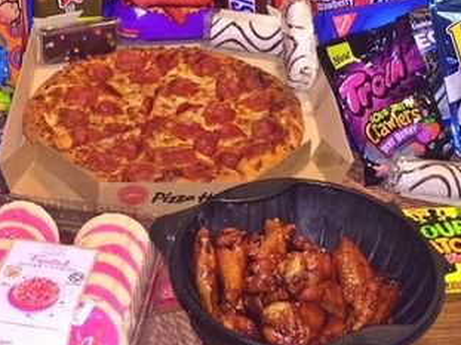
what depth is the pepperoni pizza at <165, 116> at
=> It's roughly 1.29 m from the lens.
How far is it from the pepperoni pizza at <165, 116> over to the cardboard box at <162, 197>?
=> Looks like 0.12 m.
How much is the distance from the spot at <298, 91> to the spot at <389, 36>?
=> About 0.12 m, straight-line.
